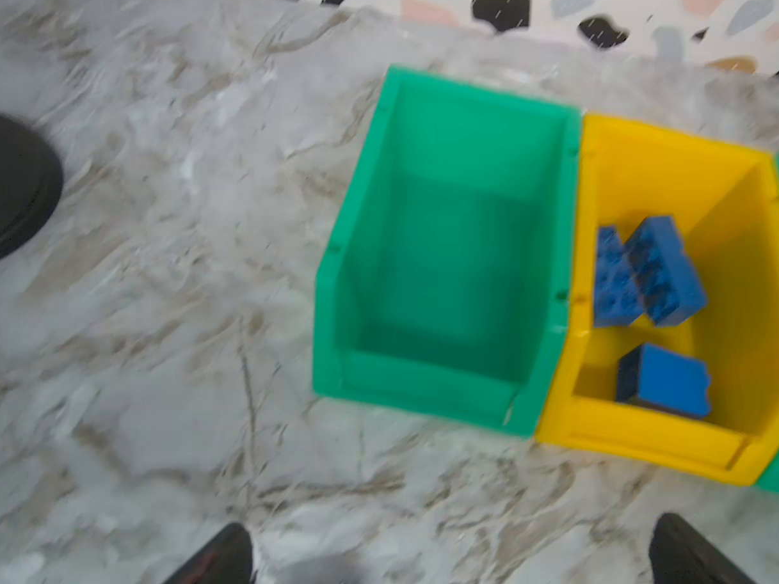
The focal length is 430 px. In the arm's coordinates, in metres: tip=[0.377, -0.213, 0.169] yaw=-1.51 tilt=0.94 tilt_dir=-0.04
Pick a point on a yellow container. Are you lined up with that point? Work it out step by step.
Yellow container: pixel (728, 210)
Where the gripper would land if it went straight down: (412, 532)
Gap right in the picture ≈ 0.197 m
Gap up in the picture ≈ 0.173 m
Picture right, in the arm's axes = (cos(yaw), sin(yaw)) = (cos(-1.51), sin(-1.51)) = (0.061, -0.998)
Picture up, in the arm's axes = (-sin(yaw), cos(yaw)) = (0.998, 0.061)
Move = gap right · picture right + gap up · picture up = 0.197 · (0.061, -0.998) + 0.173 · (0.998, 0.061) = (0.185, -0.186) m
Goal = tip + move = (0.377, -0.213) + (0.185, -0.186) = (0.562, -0.399) m
Length of the move = √(0.185² + (-0.186)²) = 0.262 m
Lined up (within 0.02 m)? 0.262 ≥ 0.02, so no
